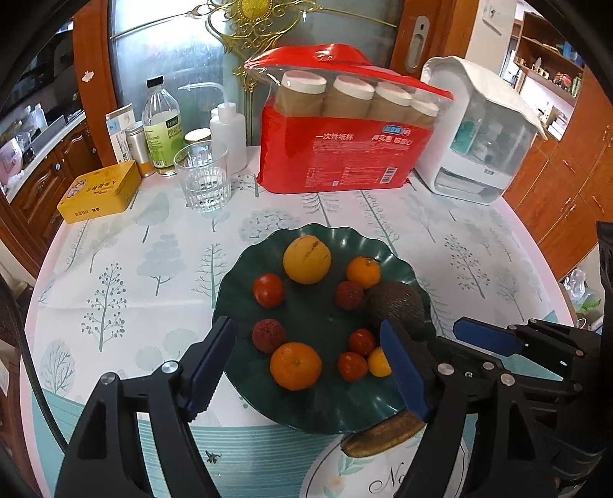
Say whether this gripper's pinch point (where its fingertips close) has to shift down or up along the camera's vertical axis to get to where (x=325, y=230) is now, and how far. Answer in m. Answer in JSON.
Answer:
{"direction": "up", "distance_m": 0.073}

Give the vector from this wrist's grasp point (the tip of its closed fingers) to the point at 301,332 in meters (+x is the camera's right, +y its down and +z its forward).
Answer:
(-0.004, 0.042, 0.108)

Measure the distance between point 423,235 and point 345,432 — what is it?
317 millimetres

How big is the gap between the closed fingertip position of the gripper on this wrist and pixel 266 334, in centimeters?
9.4

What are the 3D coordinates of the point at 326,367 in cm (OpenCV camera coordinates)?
(2.2, 10.9, 22.0)

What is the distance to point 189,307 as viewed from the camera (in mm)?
244

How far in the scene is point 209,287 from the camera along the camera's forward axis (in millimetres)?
263

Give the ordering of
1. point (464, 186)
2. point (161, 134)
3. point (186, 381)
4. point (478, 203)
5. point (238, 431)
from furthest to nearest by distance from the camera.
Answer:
point (478, 203), point (464, 186), point (161, 134), point (238, 431), point (186, 381)

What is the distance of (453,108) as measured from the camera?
289 millimetres

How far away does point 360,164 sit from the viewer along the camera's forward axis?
345 millimetres

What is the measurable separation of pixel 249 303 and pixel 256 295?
1.3 cm

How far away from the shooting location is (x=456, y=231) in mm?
376

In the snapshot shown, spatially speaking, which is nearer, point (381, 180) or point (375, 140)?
point (375, 140)

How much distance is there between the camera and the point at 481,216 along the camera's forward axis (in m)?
0.421

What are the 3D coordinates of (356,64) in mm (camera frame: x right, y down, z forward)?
(66, -252, 222)

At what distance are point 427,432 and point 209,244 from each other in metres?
0.310

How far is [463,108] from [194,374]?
1.556 ft

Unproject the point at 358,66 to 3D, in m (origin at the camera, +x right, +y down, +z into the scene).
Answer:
(0.069, -0.250, 0.223)

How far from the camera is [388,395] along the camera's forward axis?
197mm

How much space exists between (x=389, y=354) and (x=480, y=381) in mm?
46

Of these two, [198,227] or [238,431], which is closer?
[238,431]

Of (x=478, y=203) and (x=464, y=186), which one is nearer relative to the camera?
(x=464, y=186)

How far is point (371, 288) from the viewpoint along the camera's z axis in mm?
243

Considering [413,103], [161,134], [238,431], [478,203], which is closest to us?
[238,431]

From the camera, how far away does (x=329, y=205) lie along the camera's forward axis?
36.9cm

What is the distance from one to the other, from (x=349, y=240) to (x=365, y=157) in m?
0.142

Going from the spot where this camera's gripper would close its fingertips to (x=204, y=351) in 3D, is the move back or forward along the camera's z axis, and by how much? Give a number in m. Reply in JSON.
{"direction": "back", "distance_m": 0.046}
